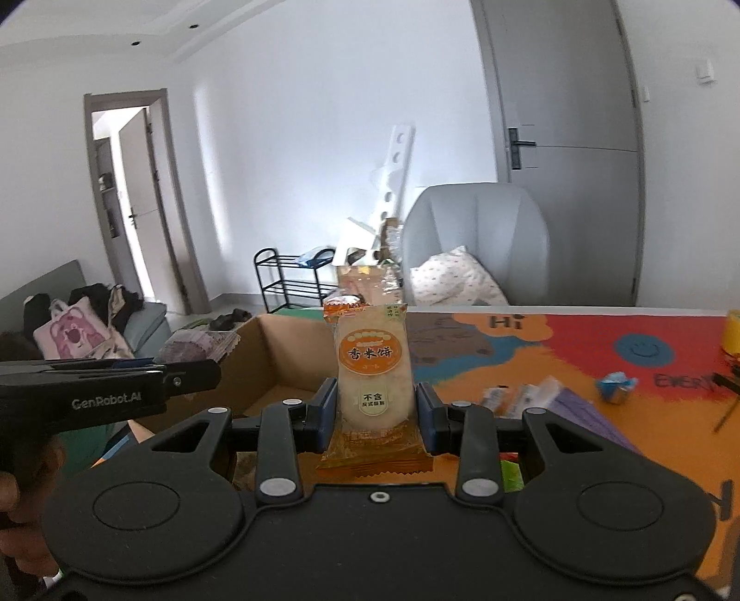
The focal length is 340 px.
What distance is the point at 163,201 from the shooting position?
2499 mm

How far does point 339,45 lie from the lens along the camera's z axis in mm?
1740

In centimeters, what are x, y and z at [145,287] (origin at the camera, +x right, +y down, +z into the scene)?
(-267.4, -19.2, 328.0)

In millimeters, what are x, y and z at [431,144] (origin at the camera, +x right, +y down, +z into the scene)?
(294, -926, 1839)

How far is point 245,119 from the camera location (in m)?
2.183

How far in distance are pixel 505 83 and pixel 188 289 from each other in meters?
2.951

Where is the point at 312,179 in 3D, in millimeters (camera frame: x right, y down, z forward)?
(-460, -842, 2200)

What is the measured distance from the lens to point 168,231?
2.621 metres

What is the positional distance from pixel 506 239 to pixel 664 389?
0.806 m

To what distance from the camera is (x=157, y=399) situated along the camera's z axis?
12.9 centimetres

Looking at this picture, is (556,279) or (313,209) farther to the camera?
(313,209)

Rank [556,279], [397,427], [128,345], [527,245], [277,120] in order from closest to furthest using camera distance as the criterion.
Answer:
[397,427] → [527,245] → [128,345] → [556,279] → [277,120]

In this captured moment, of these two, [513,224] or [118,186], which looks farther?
[118,186]

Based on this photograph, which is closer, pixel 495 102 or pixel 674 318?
pixel 674 318

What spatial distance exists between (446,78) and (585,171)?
945 millimetres

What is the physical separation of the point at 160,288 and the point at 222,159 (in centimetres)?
148.3

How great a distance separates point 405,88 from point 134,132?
2.520 meters

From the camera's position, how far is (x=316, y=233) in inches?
92.59

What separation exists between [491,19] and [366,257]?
1656mm

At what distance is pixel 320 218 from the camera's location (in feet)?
7.526

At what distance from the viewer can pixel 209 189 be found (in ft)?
8.411

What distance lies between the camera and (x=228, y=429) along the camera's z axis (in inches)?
3.24

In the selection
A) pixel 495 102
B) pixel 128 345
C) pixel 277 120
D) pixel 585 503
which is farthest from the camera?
pixel 277 120
